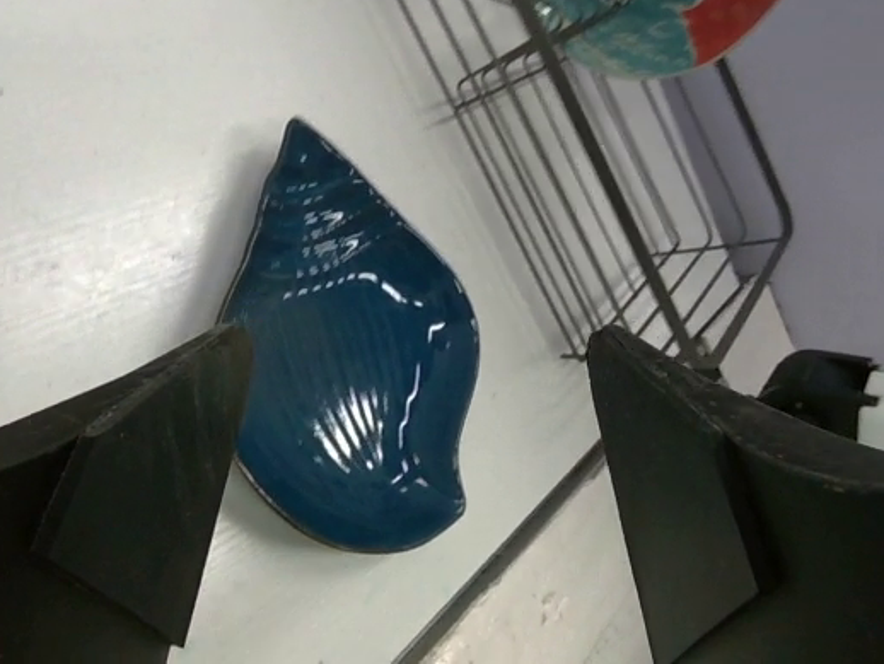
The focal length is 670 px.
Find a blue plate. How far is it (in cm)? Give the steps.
Pixel: (359, 318)
Edges: (329, 544), (366, 180)
Apparent size = sqrt((366 - 329)^2 + (544 - 180)^2) = 366 px
True size ≈ 17.8 cm
Distance = focal length * true size / apparent size = 670 * 17.8 / 366 = 32.6 cm
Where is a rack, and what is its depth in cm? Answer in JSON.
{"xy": [613, 186], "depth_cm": 37.7}
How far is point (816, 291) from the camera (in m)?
0.743
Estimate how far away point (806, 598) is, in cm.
6.4
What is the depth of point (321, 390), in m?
0.315
